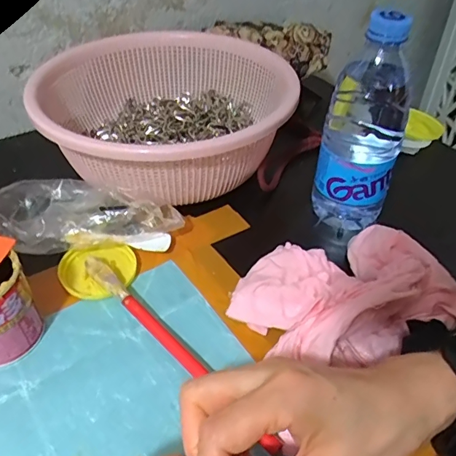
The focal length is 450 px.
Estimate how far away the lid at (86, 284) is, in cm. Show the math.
Edges: (57, 272), (136, 272)
Physical size ~ 7.1 cm
Apparent size = 136 - 57 = 79 px
Distance from the camera = focal length * physical size / apparent size = 450 * 7.1 / 79 = 40.4 cm
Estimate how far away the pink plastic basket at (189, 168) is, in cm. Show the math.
Edges: (28, 78), (270, 148)
Physical size ~ 28.5 cm
Apparent size = sqrt((270 - 28)**2 + (148 - 78)**2) = 252 px
Distance from the camera = focal length * physical size / apparent size = 450 * 28.5 / 252 = 50.9 cm
